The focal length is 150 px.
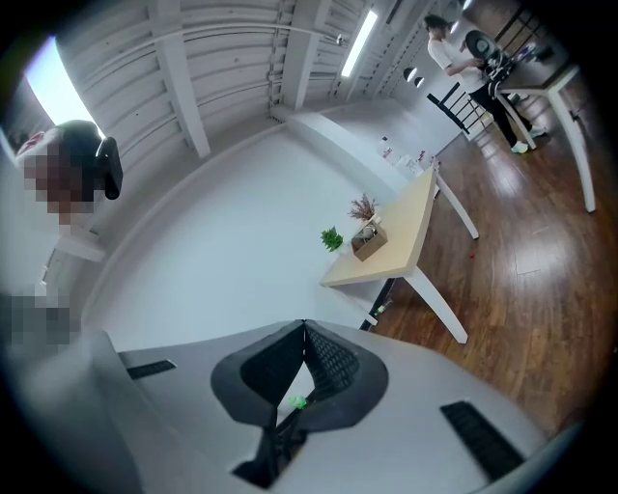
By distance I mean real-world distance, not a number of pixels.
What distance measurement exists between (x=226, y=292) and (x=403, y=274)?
132.5 centimetres

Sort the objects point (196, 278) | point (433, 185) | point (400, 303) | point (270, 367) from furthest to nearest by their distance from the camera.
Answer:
point (400, 303)
point (196, 278)
point (433, 185)
point (270, 367)

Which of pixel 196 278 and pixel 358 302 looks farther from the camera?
pixel 358 302

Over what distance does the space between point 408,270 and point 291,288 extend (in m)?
1.059

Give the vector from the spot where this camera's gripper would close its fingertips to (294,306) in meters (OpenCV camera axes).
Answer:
(-0.096, 0.489, 1.194)

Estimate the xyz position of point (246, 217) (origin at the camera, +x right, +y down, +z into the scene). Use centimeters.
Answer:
(-61.5, -31.8, 143.2)

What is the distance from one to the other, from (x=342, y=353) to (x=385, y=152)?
2.880 m

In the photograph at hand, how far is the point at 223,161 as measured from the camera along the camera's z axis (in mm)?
1545

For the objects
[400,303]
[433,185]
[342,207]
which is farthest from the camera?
[342,207]

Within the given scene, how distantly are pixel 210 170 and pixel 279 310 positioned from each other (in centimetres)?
179.2

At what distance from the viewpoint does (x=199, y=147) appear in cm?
119.4

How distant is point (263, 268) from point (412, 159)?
114.57 inches

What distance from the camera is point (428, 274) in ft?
3.804

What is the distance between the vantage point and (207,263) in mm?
1212

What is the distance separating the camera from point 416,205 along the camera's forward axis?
67.4cm

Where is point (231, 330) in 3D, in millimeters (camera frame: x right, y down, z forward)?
(-659, 726, 1104)

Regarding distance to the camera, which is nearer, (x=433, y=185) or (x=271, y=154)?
(x=433, y=185)

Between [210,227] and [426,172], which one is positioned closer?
[426,172]

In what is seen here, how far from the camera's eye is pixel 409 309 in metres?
1.120

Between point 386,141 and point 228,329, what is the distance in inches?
169.90

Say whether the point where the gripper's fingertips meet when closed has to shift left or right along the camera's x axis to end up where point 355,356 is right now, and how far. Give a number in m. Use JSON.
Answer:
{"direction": "right", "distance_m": 0.031}

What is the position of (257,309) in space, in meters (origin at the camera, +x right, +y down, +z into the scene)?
(-0.436, 0.548, 1.216)

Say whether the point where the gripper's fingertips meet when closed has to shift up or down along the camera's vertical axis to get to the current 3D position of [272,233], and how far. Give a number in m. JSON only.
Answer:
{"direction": "up", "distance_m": 0.207}

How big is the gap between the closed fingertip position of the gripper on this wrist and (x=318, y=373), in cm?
4.5

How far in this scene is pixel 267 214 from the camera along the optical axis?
1493 millimetres

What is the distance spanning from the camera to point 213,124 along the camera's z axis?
4.347 feet

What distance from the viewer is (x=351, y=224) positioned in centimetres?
169.8
